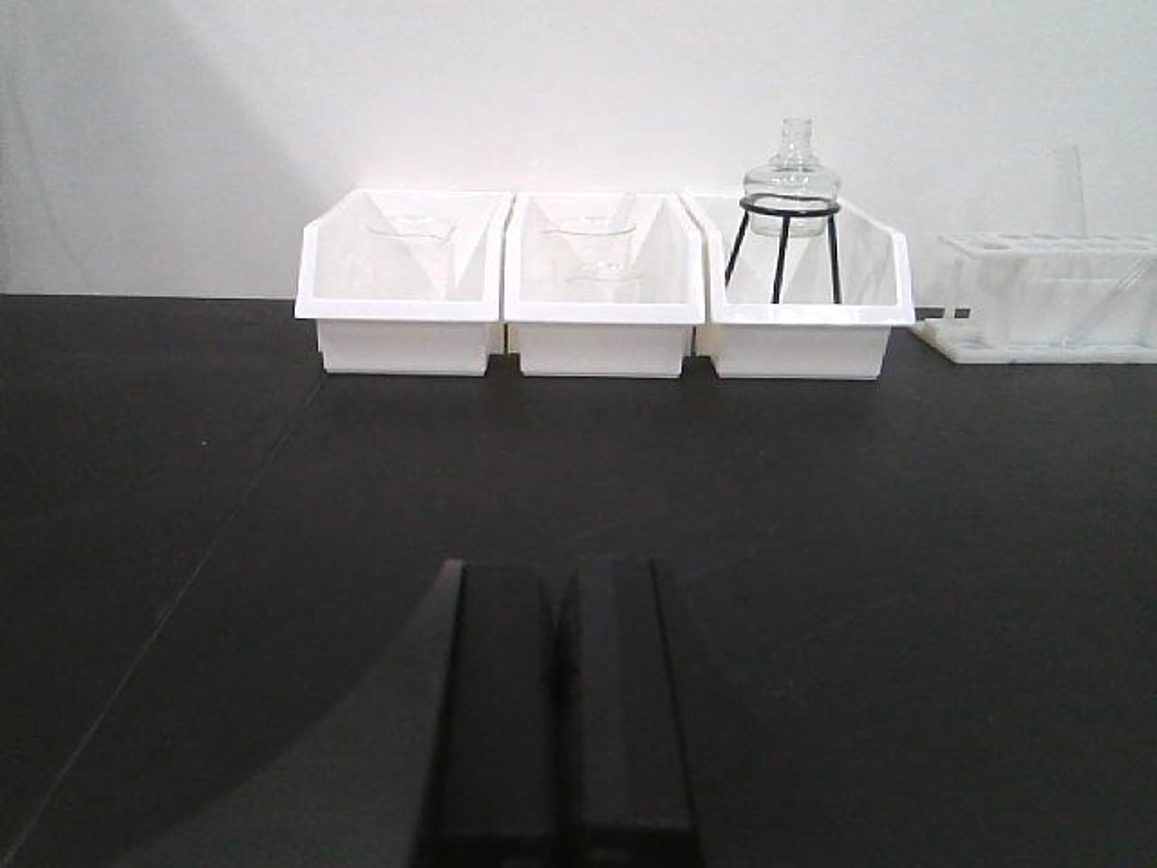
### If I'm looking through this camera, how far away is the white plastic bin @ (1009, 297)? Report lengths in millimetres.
751mm

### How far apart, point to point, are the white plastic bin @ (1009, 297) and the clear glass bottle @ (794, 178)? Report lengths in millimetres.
217mm

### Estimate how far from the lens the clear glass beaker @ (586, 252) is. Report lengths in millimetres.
745mm

